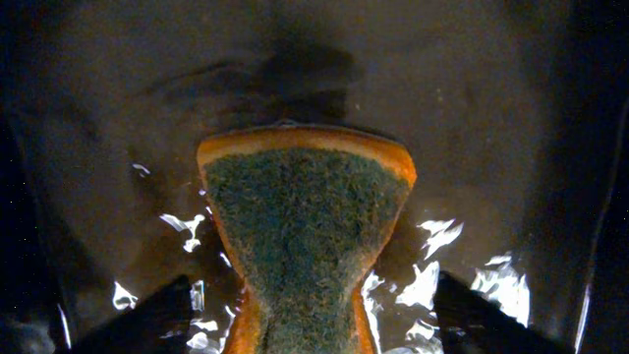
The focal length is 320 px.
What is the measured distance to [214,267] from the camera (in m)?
0.10

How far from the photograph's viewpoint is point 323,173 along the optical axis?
8.1 cm

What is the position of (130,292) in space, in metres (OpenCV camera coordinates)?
(-0.059, 0.037, 0.102)

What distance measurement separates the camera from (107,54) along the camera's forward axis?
84 mm

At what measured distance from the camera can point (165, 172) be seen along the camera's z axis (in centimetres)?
9.3

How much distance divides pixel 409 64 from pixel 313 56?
0.03 m

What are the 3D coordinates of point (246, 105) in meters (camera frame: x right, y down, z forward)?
(-0.019, -0.020, 0.091)

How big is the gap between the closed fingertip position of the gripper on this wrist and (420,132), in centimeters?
5.7

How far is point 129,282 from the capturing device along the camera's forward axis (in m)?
0.10

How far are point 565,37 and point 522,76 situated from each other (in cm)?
1.6

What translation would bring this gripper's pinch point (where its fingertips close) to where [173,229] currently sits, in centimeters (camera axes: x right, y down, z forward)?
(-4.2, -1.7, 0.3)

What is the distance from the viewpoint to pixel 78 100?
0.09 meters

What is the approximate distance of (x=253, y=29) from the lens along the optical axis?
0.277 feet

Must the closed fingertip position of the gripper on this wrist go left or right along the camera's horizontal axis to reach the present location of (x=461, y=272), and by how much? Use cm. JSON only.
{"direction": "right", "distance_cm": 5.2}

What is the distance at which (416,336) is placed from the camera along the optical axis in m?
0.12

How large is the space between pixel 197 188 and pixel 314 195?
1.50 inches

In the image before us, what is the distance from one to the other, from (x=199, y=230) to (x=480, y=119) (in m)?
0.09

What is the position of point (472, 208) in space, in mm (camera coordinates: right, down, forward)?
(52, 10, 104)

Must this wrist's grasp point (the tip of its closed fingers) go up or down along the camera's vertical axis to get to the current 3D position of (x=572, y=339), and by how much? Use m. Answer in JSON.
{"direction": "down", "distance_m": 0.028}

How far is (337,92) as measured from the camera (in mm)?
92

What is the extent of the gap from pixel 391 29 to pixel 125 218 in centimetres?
9.5

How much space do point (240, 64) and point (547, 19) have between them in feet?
0.29
